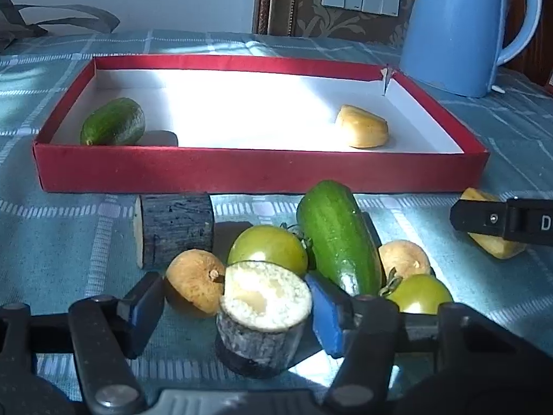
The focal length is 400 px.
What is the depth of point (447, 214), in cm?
24.8
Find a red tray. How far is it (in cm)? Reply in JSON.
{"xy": [252, 123], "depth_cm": 32.8}
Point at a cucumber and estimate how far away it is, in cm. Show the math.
Location: (330, 218)
Edge pixels: (312, 254), (368, 229)
Apparent span = √((368 - 312)² + (254 - 229)²) = 61 px
Real span ≈ 2.9 cm
Distance from the camera = focal length × real span / apparent span = 400 × 2.9 / 61 = 19.0 cm
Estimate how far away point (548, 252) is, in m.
0.216
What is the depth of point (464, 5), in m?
0.454
